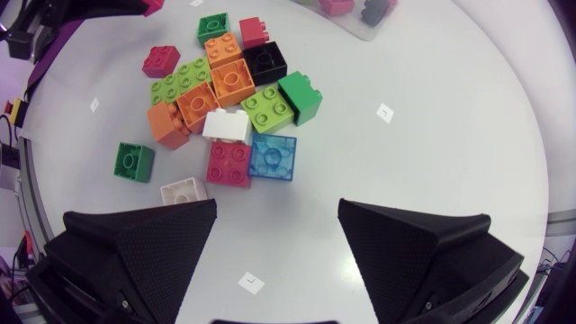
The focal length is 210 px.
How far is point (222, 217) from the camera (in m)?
0.157
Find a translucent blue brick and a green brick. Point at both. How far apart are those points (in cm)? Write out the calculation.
Translucent blue brick: at (273, 154), depth: about 14.7 cm
Green brick: at (135, 157), depth: about 14.9 cm
Difference in the image plane: about 12.3 cm
Depth difference = 14.9 - 14.7 = 0.2 cm
Straight-line distance = sqrt(difference in the image plane^2 + depth difference^2) = sqrt(12.3^2 + 0.2^2) = 12.3 cm
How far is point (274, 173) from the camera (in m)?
0.143
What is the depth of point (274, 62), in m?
0.168
